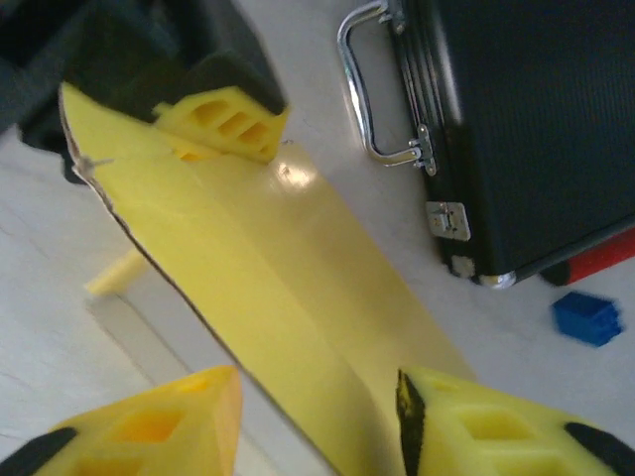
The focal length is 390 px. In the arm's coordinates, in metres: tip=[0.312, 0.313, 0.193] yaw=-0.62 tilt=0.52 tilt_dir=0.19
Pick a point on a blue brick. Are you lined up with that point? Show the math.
Blue brick: at (587, 317)
Going straight down, the gripper lands at: (217, 271)
Error right in the picture ≈ 0.301 m
Error up in the picture ≈ -0.054 m
Picture right, in the arm's axes = (cos(yaw), sin(yaw)) = (cos(-0.62), sin(-0.62)) = (0.814, -0.581)
Picture up, in the arm's axes = (-sin(yaw), cos(yaw)) = (0.581, 0.814)
Move = error right × picture right + error up × picture up = 0.301 × (0.814, -0.581) + (-0.054) × (0.581, 0.814) = (0.214, -0.219) m
Goal = tip + move = (0.312, 0.313) + (0.214, -0.219) = (0.526, 0.094) m
Distance to move = √(0.214² + (-0.219)²) = 0.306 m
Lined up (within 0.02 m)? 0.306 ≥ 0.02, so no
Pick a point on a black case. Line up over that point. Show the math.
Black case: at (521, 84)
Going straight down, the gripper lands at: (217, 271)
Error right in the picture ≈ 0.176 m
Error up in the picture ≈ 0.116 m
Picture right, in the arm's axes = (cos(yaw), sin(yaw)) = (cos(-0.62), sin(-0.62)) = (0.814, -0.581)
Picture up, in the arm's axes = (-sin(yaw), cos(yaw)) = (0.581, 0.814)
Move = error right × picture right + error up × picture up = 0.176 × (0.814, -0.581) + 0.116 × (0.581, 0.814) = (0.211, -0.008) m
Goal = tip + move = (0.312, 0.313) + (0.211, -0.008) = (0.523, 0.305) m
Distance to move = √(0.211² + (-0.008)²) = 0.211 m
Lined up before moving (within 0.02 m)? 0.211 ≥ 0.02, so no
